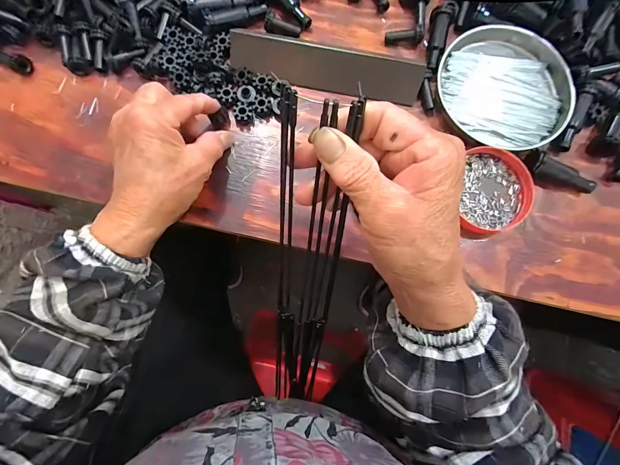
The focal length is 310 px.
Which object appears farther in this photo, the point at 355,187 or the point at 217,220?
the point at 217,220

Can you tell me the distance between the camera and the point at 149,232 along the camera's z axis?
9.39 inches

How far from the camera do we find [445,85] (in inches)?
12.48

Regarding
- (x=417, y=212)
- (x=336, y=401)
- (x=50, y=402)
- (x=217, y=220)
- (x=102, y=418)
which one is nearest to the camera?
(x=417, y=212)

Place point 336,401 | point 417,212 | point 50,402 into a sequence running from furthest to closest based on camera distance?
point 336,401 → point 50,402 → point 417,212

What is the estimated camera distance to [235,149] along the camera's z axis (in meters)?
0.306

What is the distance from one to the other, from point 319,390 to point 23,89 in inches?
21.84

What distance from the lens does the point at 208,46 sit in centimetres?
30.9

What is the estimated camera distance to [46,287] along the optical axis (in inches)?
8.56

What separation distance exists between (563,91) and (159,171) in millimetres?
401

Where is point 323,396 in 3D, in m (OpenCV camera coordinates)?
(0.023, 0.273, 0.519)

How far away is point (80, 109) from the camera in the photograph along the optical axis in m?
0.310

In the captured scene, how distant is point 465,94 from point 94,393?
43.4cm

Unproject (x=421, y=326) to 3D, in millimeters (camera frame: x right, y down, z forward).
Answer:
(74, 63, 206)

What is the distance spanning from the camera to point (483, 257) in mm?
295

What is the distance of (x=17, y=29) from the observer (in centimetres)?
30.4

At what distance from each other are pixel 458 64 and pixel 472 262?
207 mm

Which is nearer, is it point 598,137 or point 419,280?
point 419,280

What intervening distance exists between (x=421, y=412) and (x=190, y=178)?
9.29 inches

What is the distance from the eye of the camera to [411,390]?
200 millimetres

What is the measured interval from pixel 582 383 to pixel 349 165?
4.057ft

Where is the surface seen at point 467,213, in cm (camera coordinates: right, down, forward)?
(15.1, -1.8, 29.7)

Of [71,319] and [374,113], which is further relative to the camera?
[71,319]
